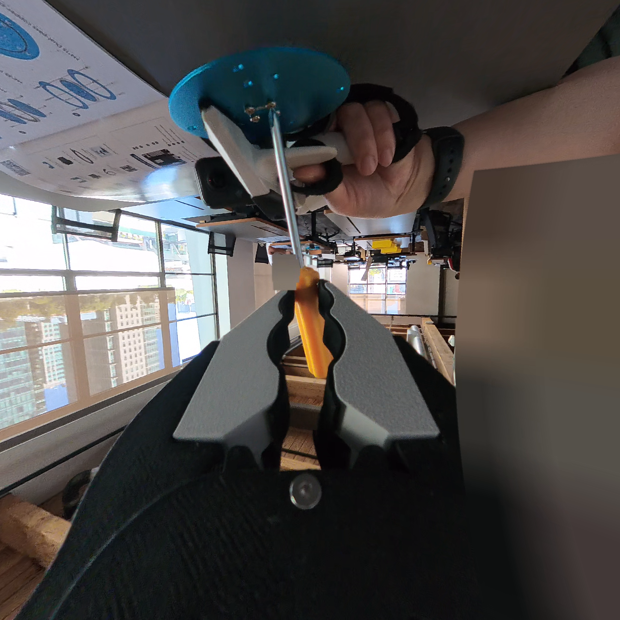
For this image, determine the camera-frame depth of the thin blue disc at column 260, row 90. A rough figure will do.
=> Around 11 cm
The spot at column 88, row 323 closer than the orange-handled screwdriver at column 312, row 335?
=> No
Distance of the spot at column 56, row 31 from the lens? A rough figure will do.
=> Around 16 cm
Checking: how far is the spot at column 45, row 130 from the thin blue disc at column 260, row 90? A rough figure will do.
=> Around 30 cm
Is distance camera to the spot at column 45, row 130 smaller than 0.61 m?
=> Yes
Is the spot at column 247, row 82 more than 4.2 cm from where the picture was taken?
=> Yes
